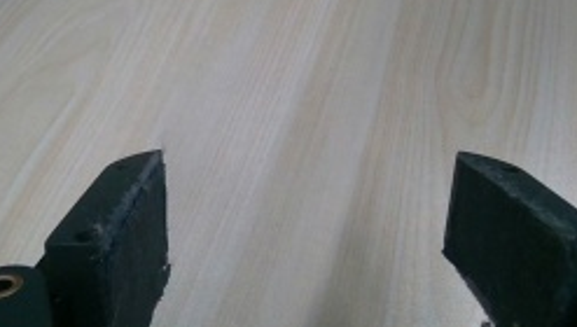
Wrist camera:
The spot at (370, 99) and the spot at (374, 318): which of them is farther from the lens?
the spot at (370, 99)
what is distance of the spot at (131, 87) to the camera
21.2 cm
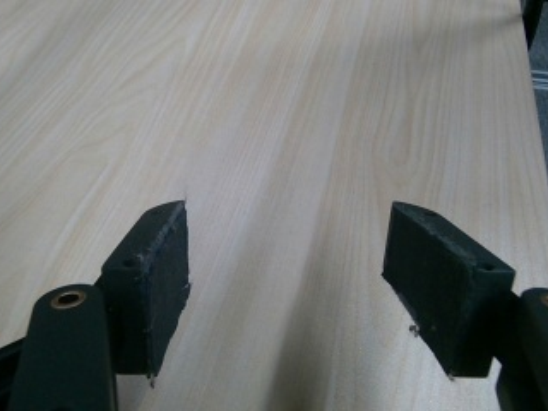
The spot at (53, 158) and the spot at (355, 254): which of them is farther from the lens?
the spot at (53, 158)
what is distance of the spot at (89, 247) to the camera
18.0 cm
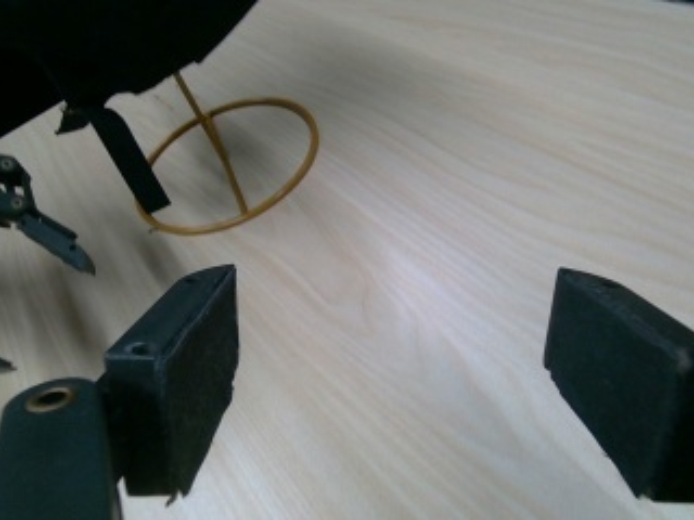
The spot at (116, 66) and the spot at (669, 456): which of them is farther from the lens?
the spot at (116, 66)
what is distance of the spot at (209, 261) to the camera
32.6 cm
